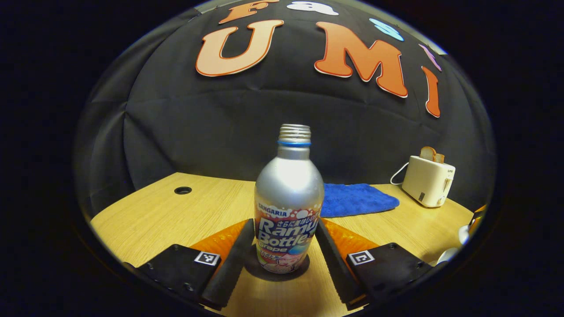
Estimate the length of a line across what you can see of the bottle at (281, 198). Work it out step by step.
Physical span: about 5.3 cm
Endpoints: (254, 198), (323, 199)
Apparent span = sqrt((323 - 254)^2 + (199 - 198)^2) = 69 px
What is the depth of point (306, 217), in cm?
9.8
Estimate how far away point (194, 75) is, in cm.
32.3
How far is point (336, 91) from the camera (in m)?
0.34
